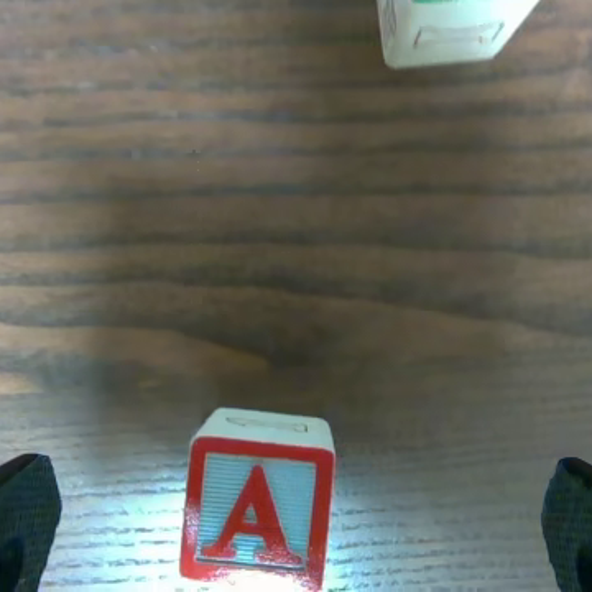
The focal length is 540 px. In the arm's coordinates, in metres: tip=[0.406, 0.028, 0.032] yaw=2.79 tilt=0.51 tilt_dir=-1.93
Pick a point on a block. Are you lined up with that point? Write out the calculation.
Block: pixel (262, 453)
Going straight down, the gripper lands at: (291, 466)
Offset right in the picture ~ -0.005 m
Offset up in the picture ~ 0.002 m
Picture right, in the arm's axes = (cos(yaw), sin(yaw)) = (cos(2.79), sin(2.79)) = (-0.939, 0.344)
Picture up, in the arm's axes = (-sin(yaw), cos(yaw)) = (-0.344, -0.939)
Move = offset right * picture right + offset up * picture up = -0.005 * (-0.939, 0.344) + 0.002 * (-0.344, -0.939) = (0.004, -0.004) m
New position = tip + move = (0.406, 0.028) + (0.004, -0.004) = (0.410, 0.024) m
Length of the move = sqrt(0.004**2 + (-0.004)**2) = 0.006 m
Lined up (within 0.02 m)? 0.006 < 0.02, so yes
